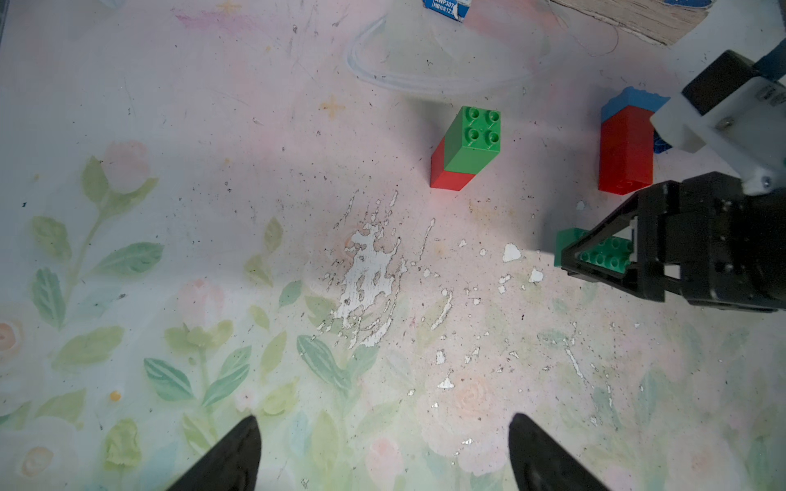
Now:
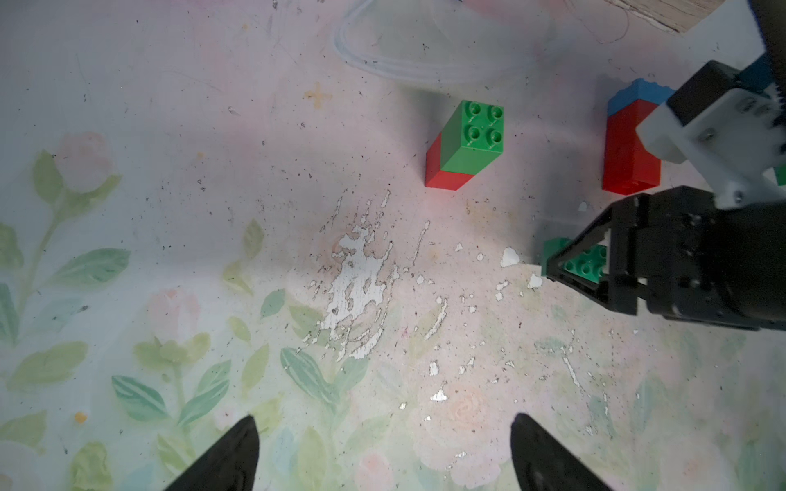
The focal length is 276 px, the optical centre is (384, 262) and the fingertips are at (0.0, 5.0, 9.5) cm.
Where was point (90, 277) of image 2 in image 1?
[128, 268]
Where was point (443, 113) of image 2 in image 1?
[446, 120]
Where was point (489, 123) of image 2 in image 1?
[487, 126]
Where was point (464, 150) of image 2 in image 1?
[465, 150]
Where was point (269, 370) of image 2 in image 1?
[286, 356]
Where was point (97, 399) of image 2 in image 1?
[130, 379]
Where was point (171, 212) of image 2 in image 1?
[201, 210]
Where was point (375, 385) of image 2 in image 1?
[384, 372]
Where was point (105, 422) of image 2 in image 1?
[137, 401]
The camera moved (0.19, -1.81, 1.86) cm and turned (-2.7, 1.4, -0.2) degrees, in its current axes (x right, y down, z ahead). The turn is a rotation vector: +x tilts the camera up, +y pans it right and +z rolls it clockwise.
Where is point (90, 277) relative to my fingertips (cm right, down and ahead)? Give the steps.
Match in image 1: (128, 268)
Lens distortion: small
With the camera's turn undone = (128, 268) rotated by (2.7, -1.4, 0.2) degrees = (115, 254)
Parallax in x = 115 - 90 = 25 px
Pixels from centre = 115 - 384 = -269 px
Depth = (focal length · move right - pixels from centre · move ahead) / parallax = (276 · 0.19 - (-269) · 1.86) / 25 = (52.44 - (-500.34)) / 25 = 552.78 / 25 = 22.1 cm
Right of the camera ≈ -23.6 cm
Down from the camera ≈ 1.0 cm
From the fingertips = (right, down, depth) - fingertips = (-23.6, 1.0, 22.1) - (0.0, 5.0, 9.5) = (-23.6, -4.0, 12.6) cm
Is that point where the fingertips would close? no
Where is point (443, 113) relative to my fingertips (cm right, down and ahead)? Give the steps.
Match in image 1: (446, 120)
Lens distortion: small
With the camera's turn undone = (446, 120) rotated by (2.7, -1.4, 0.2) degrees = (441, 104)
Parallax in y = 104 - 113 = -9 px, too small to triangulate
Depth ≈ 27.0 cm
Right of the camera ≈ 5.8 cm
Down from the camera ≈ -13.7 cm
From the fingertips = (right, down, depth) - fingertips = (5.8, -13.7, 27.0) - (0.0, 5.0, 9.5) = (5.8, -18.7, 17.5) cm
Is that point where the fingertips would close? no
